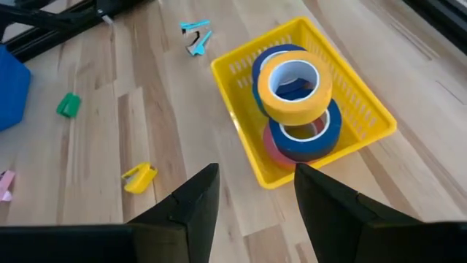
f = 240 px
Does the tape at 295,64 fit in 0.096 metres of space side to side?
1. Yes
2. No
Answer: 1
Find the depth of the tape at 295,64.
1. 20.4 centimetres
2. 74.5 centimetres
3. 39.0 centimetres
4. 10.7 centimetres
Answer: 1
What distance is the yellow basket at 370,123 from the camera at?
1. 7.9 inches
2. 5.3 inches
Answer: 1
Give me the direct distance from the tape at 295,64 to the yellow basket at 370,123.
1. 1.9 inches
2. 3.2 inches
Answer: 2
